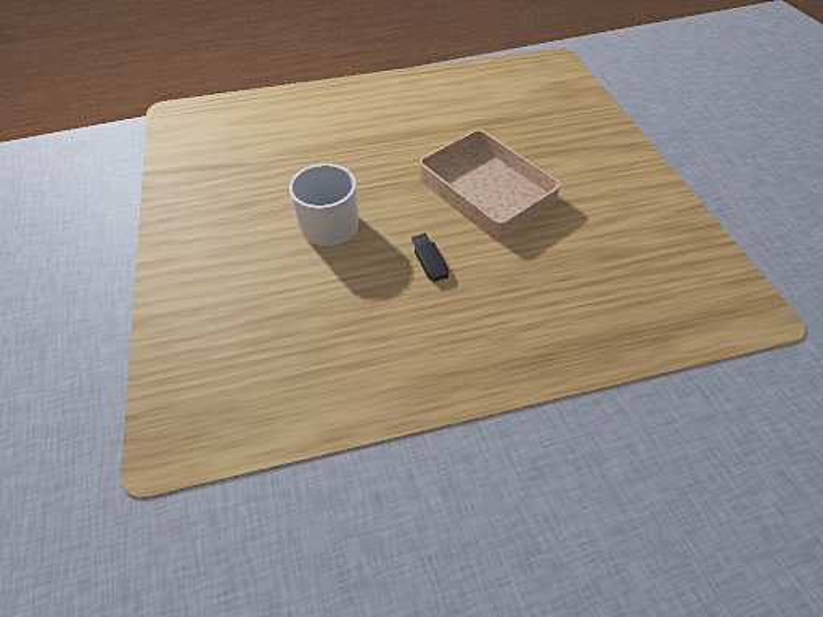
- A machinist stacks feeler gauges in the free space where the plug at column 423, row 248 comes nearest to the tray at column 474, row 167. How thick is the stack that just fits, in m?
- 0.040 metres
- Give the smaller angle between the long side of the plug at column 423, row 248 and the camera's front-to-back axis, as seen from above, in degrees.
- 21 deg
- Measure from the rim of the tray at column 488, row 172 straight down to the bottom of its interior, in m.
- 0.016 metres
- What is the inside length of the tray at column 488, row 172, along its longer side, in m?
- 0.096 metres
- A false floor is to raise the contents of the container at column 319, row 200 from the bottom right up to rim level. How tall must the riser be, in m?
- 0.034 metres
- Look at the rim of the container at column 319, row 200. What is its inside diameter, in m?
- 0.045 metres
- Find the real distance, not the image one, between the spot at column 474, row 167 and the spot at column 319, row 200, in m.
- 0.141 metres
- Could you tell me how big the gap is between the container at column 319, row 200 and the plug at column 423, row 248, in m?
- 0.046 metres
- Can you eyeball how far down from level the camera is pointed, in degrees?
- 53 deg
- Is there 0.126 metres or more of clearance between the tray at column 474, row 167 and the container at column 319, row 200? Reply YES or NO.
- NO
